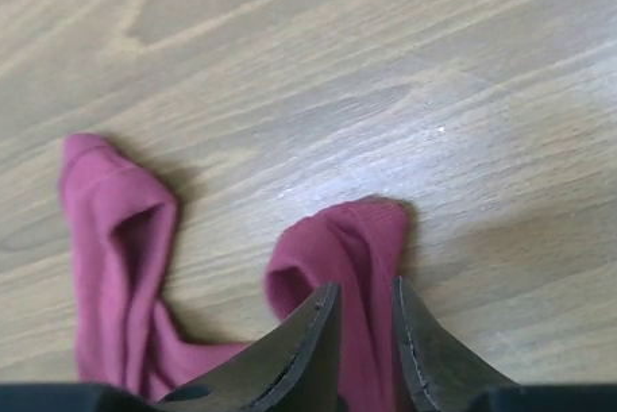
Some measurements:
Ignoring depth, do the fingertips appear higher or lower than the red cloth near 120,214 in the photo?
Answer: Lower.
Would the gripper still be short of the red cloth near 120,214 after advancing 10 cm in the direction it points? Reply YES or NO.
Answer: NO.
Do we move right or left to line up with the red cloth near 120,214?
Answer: Left.
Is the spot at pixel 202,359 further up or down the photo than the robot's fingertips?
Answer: Down.
